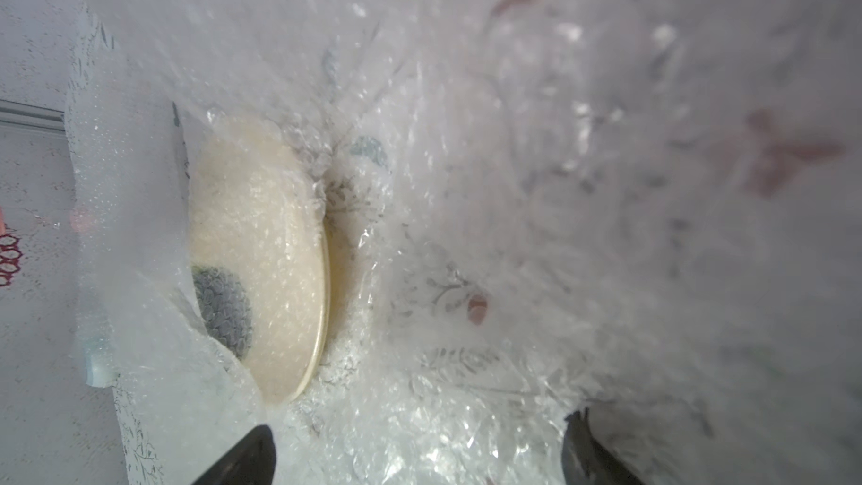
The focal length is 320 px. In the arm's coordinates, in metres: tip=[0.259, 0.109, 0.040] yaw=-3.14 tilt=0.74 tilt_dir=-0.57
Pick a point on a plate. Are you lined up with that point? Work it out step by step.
Plate: at (263, 263)
Going straight down, the gripper lands at: (473, 402)
Error right in the image ~ -0.137 m
Error up in the image ~ 0.042 m
Image right, in the arm's axes = (cos(yaw), sin(yaw)) = (cos(-3.14), sin(-3.14)) = (-1.000, -0.002)
Image up, in the arm's axes = (-sin(yaw), cos(yaw)) = (0.002, -1.000)
Move = error right * image right + error up * image up = -0.137 * (-1.000, -0.002) + 0.042 * (0.002, -1.000) = (0.137, -0.042) m
Target = tip + move = (0.259, 0.109) + (0.137, -0.042) = (0.396, 0.067) m
Distance to move = sqrt(0.137**2 + (-0.042)**2) = 0.143 m
Lined up (within 0.02 m)? 0.143 >= 0.02, so no
